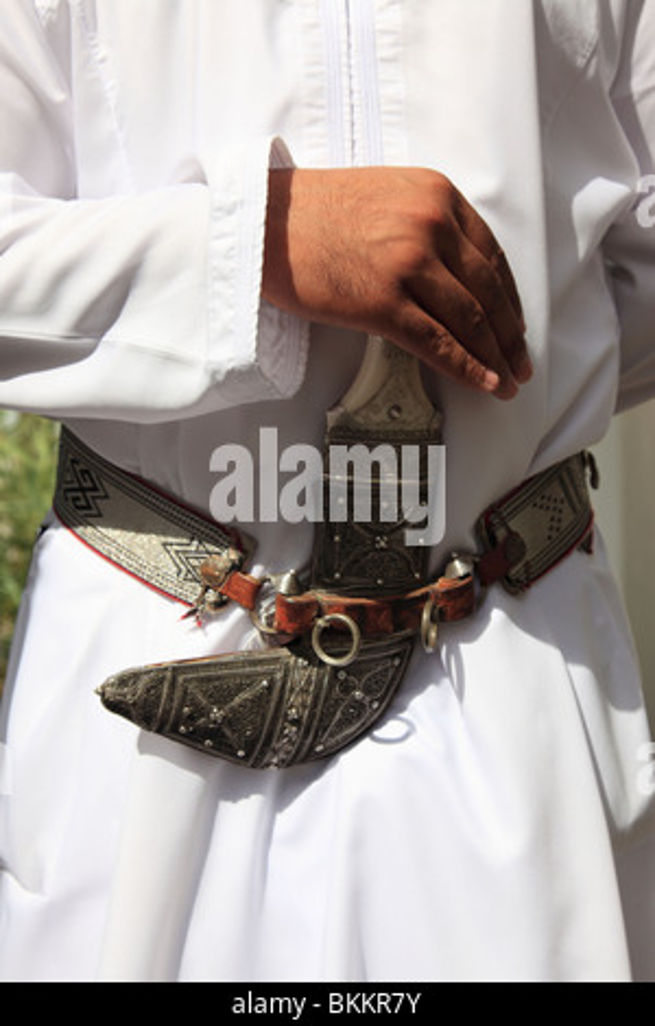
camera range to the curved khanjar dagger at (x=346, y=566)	48.7 inches
